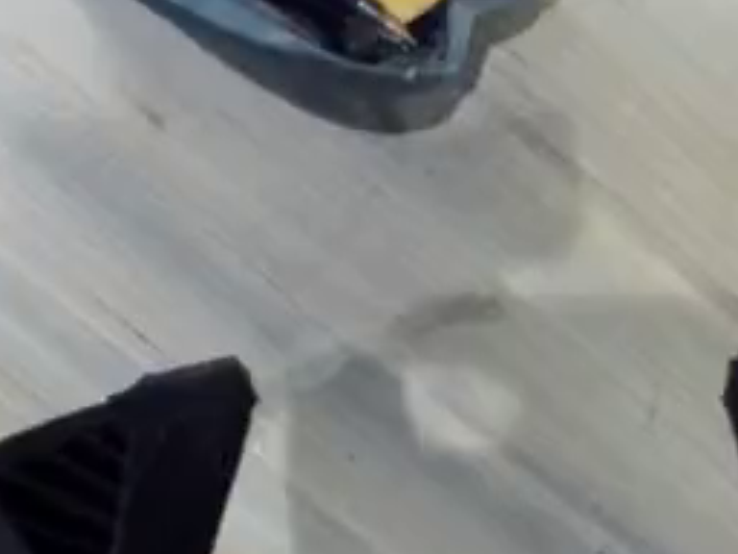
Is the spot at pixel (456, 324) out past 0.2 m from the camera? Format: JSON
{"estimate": true}
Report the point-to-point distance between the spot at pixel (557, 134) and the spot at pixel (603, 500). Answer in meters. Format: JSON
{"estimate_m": 0.131}
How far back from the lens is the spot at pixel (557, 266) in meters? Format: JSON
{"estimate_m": 0.368}
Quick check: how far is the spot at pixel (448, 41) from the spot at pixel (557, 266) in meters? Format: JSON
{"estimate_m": 0.088}
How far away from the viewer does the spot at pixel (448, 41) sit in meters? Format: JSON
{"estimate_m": 0.337}
